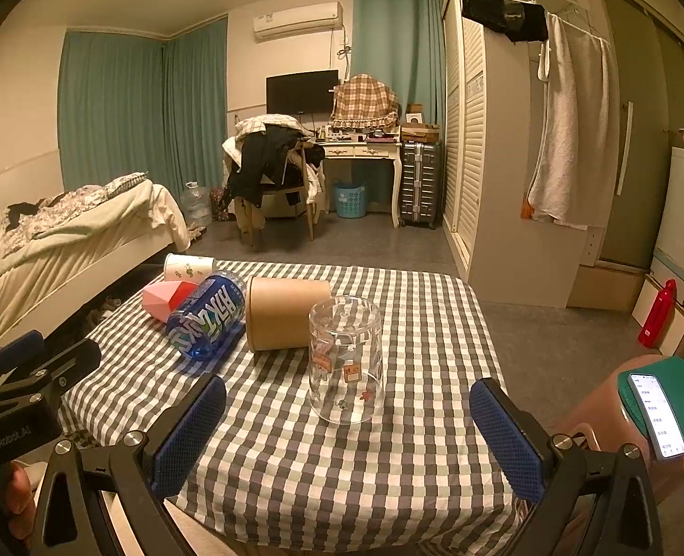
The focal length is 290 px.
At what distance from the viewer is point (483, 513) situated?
146 mm

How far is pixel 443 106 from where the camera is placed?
2224mm

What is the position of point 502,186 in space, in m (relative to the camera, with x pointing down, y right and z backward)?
(-0.404, 0.684, -1.082)

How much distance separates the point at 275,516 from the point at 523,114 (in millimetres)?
1406

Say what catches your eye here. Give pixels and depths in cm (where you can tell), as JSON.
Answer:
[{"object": "phone", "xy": [658, 416]}, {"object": "table", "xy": [444, 449], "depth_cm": 20.2}, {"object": "green-topped stool", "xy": [672, 387]}, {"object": "brown paper cup", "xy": [285, 313], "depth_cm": 28.2}, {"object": "glass cup", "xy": [347, 359]}]

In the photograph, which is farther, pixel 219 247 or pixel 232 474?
pixel 219 247

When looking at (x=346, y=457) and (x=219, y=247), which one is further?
(x=219, y=247)

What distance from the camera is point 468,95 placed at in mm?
1497

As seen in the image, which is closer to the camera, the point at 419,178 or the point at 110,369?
the point at 110,369

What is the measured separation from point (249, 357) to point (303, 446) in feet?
0.44

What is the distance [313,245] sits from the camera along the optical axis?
2104mm

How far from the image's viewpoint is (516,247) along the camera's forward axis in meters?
1.18

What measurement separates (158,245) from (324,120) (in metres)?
1.91

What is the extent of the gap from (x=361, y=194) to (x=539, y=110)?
5.985 ft

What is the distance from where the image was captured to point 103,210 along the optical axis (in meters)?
1.01

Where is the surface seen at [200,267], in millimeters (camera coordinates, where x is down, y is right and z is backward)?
(-19, -222, -424)

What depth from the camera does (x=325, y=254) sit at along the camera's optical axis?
193.8 centimetres

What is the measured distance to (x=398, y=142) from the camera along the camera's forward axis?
7.243 feet
